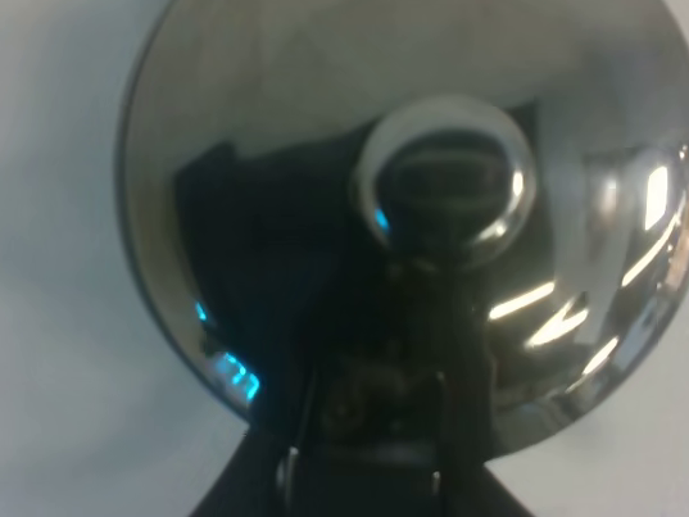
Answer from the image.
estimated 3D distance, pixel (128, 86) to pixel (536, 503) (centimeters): 14.3
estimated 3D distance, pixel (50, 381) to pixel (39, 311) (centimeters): 1.8
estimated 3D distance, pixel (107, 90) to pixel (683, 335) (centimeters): 15.1
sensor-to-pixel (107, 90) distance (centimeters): 19.0
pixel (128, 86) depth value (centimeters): 18.6
